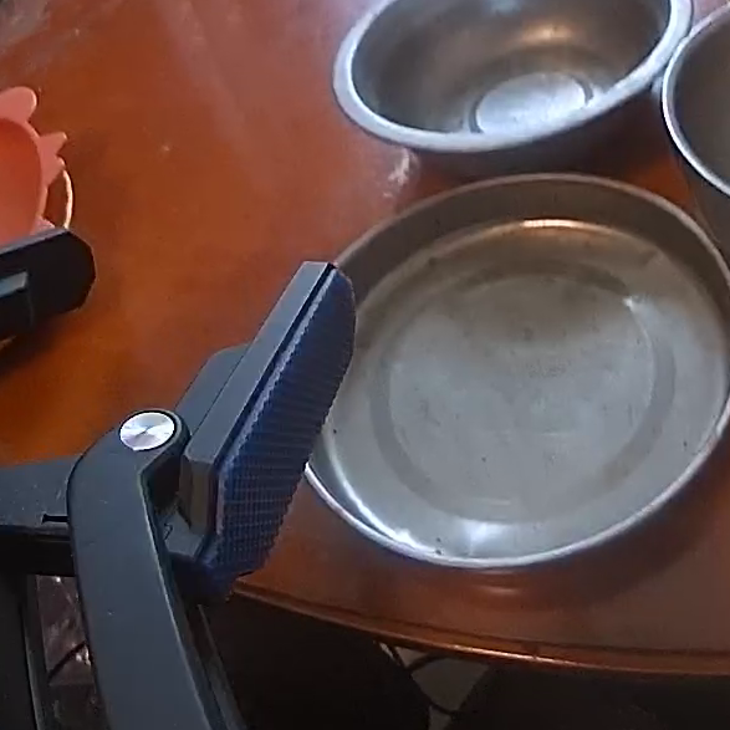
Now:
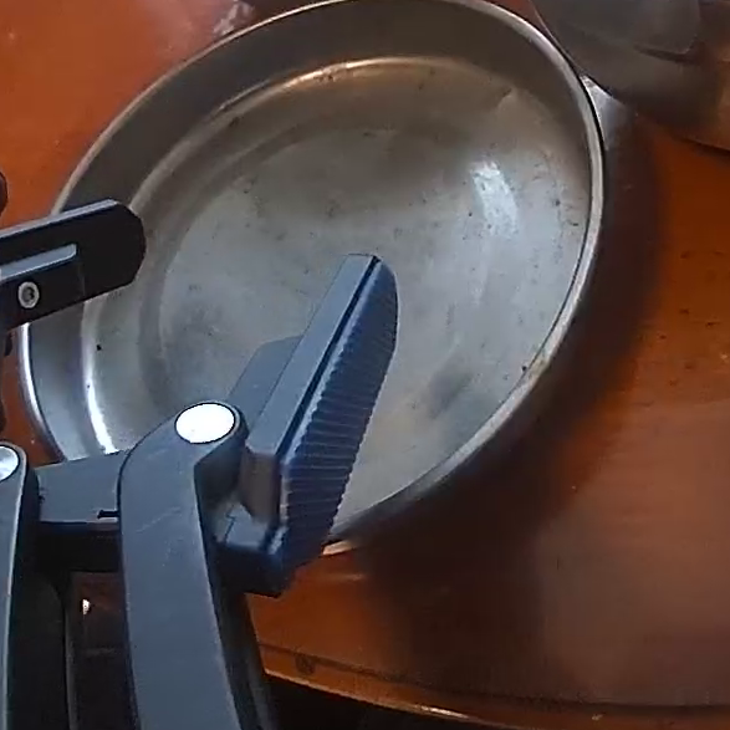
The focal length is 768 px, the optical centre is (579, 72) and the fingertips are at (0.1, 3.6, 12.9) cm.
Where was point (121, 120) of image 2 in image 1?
[344, 258]
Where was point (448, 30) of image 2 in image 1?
[607, 204]
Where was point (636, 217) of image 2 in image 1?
out of view
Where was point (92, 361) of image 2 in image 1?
[333, 444]
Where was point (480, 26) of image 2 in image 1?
[638, 207]
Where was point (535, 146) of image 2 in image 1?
[680, 294]
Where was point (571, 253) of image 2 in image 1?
[716, 371]
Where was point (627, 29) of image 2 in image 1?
out of view
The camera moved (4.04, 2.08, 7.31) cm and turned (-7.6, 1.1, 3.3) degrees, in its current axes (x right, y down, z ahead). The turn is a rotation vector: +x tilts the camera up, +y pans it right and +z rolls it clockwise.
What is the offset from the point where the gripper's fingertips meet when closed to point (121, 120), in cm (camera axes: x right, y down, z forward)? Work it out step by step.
Match in image 1: (344, 258)
Lens distortion: too large to triangulate
Estimated depth ~ 17.6 cm
Right of the camera ~ -12.0 cm
Down from the camera ~ 1.3 cm
Offset = (right, down, depth) - fingertips = (-12.0, 1.3, 17.6) - (0.1, 3.6, 12.9) = (-12.1, -2.3, 4.7) cm
If I closed now, would that point be between the fingertips? no
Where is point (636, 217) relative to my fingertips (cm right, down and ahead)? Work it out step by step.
Match in image 1: out of view, so can't triangulate
Estimated depth ~ 15.4 cm
Right of the camera = (x - centre x) * depth / focal length = (636 - 579) * 15.4 / 768 = 1.1 cm
Down from the camera = (y - centre y) * depth / focal length = (217 - 72) * 15.4 / 768 = 2.9 cm
Offset = (right, down, depth) - fingertips = (1.1, 2.9, 15.4) - (0.1, 3.6, 12.9) = (1.0, -0.7, 2.5) cm
If I closed now, would that point be between the fingertips? no
